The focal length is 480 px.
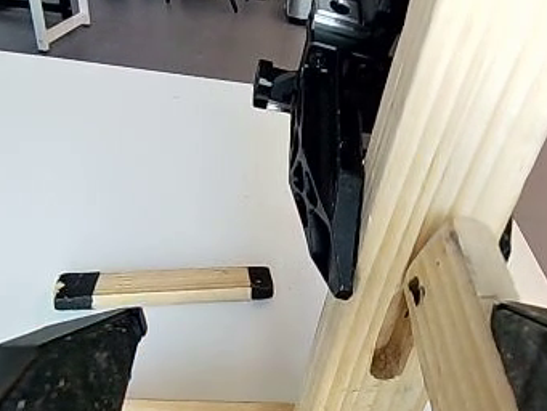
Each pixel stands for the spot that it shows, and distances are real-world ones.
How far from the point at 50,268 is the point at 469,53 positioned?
10.74 inches

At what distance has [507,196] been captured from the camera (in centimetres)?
12.0

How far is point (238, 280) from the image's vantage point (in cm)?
29.1

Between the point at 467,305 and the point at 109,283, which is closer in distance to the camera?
the point at 467,305

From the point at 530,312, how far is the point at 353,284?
0.055 meters

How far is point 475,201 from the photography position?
0.121 meters

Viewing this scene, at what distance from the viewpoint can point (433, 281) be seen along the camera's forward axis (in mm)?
112

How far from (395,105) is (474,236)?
0.038 m

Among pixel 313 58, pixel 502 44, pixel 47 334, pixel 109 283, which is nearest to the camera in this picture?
pixel 47 334

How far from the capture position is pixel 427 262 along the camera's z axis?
0.384 ft

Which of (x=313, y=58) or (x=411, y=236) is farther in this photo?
(x=313, y=58)

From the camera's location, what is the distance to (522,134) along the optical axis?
116mm

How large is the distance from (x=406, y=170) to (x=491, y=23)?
0.035m

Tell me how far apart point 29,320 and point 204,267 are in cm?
9.9

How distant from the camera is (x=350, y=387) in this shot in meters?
0.139

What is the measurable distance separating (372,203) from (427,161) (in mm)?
16

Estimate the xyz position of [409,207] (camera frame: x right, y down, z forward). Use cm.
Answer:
(3.4, 0.1, 12.2)

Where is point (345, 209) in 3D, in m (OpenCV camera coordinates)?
(0.020, 0.001, 0.134)

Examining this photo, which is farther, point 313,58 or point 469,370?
point 313,58

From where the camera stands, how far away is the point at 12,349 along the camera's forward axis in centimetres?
6.8

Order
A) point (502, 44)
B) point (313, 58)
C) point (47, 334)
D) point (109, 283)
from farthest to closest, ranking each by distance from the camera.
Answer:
point (109, 283)
point (313, 58)
point (502, 44)
point (47, 334)

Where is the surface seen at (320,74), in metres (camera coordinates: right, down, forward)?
(0.017, -0.045, 0.179)

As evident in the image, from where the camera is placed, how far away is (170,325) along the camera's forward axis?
0.898 feet
